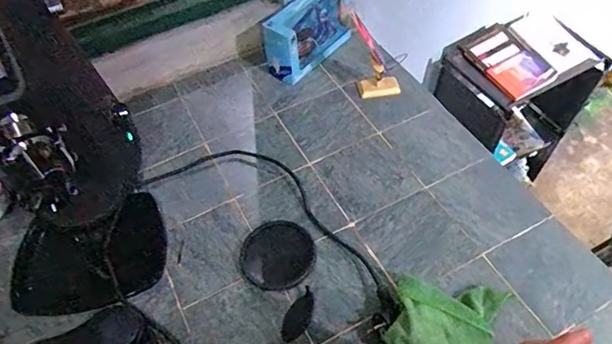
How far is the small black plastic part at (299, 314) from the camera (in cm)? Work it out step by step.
Endpoints: (313, 294), (282, 340)
Actual size: about 8.2 cm
Apparent size = sqrt((313 - 282)^2 + (340 - 294)^2) = 55 px
Focal length: about 480 px
Distance from the camera = focal length * actual size / apparent size = 480 * 8.2 / 55 = 71.6 cm
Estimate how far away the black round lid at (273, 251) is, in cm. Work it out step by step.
Endpoints: (238, 256), (316, 256)
Actual size: about 12.3 cm
Apparent size = 316 - 238 = 78 px
Distance from the camera = focal length * actual size / apparent size = 480 * 12.3 / 78 = 75.7 cm
